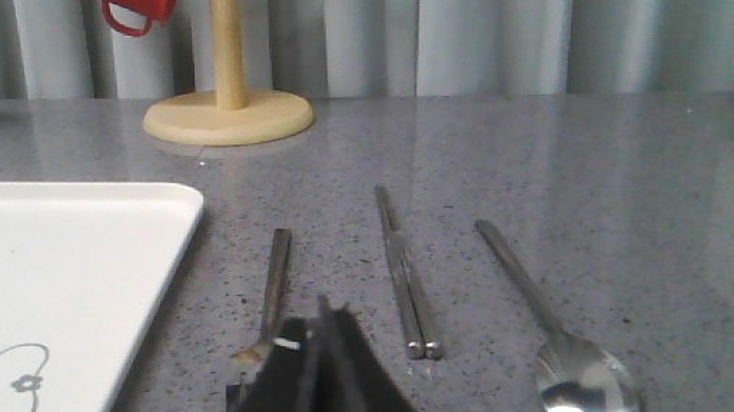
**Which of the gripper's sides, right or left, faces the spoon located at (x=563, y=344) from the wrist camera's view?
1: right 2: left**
1

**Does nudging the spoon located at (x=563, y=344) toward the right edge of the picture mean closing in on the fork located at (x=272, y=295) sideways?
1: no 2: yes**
1

